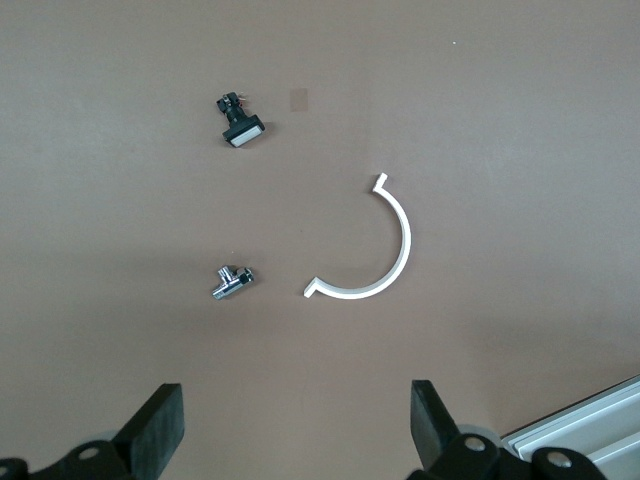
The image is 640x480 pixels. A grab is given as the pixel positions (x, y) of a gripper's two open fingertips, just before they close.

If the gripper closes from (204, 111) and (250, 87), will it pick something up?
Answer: Yes

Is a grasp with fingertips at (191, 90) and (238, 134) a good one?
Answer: No

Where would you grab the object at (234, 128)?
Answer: [[212, 98], [263, 143]]

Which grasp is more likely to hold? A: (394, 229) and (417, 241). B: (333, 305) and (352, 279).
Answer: B

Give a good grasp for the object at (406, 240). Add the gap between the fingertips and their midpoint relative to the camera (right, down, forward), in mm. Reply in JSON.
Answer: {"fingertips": [[385, 262], [404, 274]], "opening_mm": 32, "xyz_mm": [100, 34, 535]}

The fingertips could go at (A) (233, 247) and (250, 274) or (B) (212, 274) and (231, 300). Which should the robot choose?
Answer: B

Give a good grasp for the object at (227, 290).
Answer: [[219, 260], [241, 294]]

